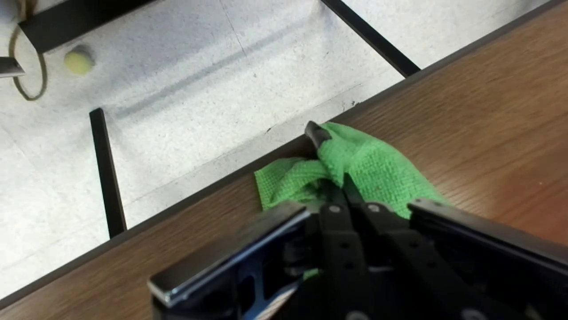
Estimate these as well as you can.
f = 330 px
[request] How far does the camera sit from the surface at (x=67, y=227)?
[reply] 37.5 inches
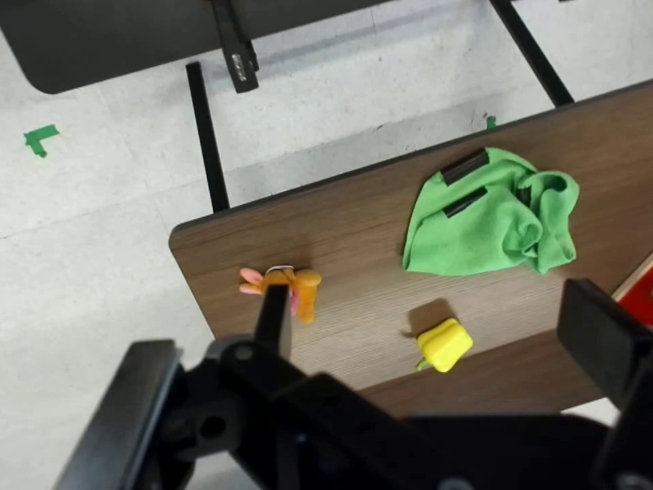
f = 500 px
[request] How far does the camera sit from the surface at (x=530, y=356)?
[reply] 25.4 inches
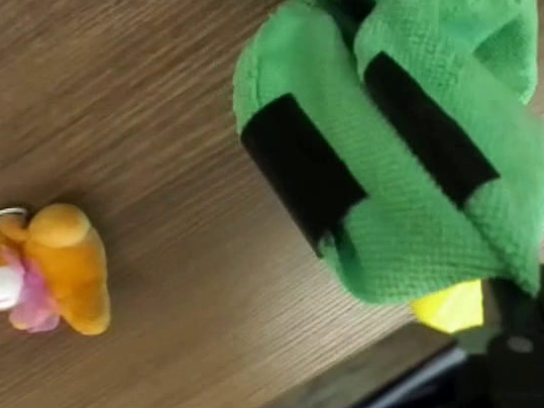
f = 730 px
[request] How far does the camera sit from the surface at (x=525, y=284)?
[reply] 5.9 inches
